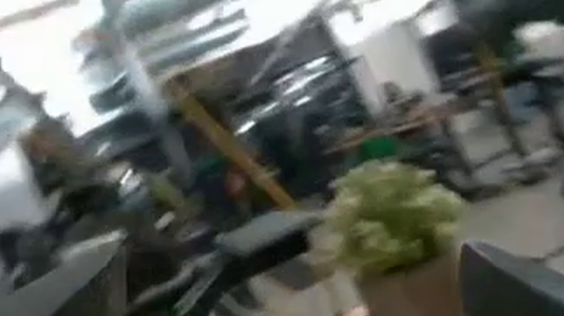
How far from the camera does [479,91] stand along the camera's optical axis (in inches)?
192.81

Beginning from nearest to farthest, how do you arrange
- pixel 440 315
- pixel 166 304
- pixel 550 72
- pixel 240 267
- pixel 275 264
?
pixel 440 315
pixel 166 304
pixel 240 267
pixel 275 264
pixel 550 72

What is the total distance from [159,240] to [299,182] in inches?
174.31

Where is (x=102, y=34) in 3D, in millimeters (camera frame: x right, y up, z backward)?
(-1556, 1067, -4803)

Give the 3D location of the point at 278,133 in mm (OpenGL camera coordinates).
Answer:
(-40, 214, -5052)

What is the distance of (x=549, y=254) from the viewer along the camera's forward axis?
3.11 m

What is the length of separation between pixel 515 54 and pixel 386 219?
15.451 feet

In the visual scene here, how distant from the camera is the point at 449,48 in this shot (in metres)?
4.99

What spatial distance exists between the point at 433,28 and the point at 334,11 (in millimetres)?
878

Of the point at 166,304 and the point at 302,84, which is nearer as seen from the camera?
the point at 166,304

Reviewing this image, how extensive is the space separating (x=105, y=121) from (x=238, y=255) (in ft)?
14.02

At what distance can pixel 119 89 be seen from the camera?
4.96 metres

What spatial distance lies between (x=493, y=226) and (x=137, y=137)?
9.880ft

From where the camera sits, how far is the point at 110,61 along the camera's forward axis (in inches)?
192.51

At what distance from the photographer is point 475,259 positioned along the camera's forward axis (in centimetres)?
10.3

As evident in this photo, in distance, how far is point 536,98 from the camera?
484.3 cm

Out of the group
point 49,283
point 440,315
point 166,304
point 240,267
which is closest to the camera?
point 49,283

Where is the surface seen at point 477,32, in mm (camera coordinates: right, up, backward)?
(1670, 1077, -4975)

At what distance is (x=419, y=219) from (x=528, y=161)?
4.53 meters

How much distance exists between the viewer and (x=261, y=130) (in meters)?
5.05

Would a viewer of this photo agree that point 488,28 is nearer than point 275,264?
No

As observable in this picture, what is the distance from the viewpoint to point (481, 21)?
4.97 meters

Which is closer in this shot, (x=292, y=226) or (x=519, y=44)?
(x=292, y=226)
